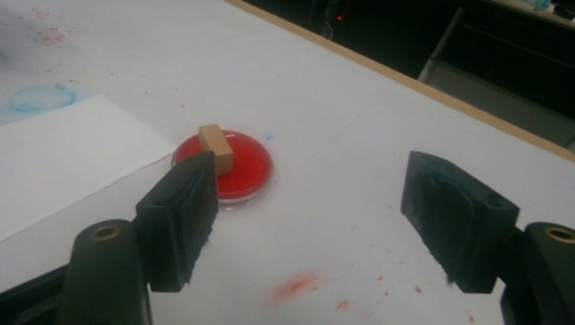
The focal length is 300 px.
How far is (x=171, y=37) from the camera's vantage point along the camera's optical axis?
41.7 cm

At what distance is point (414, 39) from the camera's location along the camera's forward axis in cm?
160.9

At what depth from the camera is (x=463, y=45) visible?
1.457m

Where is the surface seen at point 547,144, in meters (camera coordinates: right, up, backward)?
(0.392, 0.027, -0.441)

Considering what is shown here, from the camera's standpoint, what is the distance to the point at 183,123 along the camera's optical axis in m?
0.283

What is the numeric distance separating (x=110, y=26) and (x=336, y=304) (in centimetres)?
44.6

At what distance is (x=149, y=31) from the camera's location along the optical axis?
16.33 inches

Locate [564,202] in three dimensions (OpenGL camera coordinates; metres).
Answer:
(0.308, -0.045, -0.324)

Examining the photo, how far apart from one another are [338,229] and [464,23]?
161.5 cm

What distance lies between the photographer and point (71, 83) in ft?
0.964

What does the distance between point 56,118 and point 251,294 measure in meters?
0.226

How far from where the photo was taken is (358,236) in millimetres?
229

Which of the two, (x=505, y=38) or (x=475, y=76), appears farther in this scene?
(x=475, y=76)

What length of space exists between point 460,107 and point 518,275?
0.492 metres

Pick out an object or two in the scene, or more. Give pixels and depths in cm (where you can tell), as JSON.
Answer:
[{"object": "white paper sheet", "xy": [61, 159], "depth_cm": 22.3}, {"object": "round red dish", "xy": [242, 165], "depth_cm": 23.6}, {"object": "small wooden block", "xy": [216, 149]}, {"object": "blue ring stain", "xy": [40, 96]}]

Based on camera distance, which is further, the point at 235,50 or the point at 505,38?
the point at 505,38

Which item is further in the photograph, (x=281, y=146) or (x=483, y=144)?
(x=483, y=144)

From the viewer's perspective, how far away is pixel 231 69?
381mm
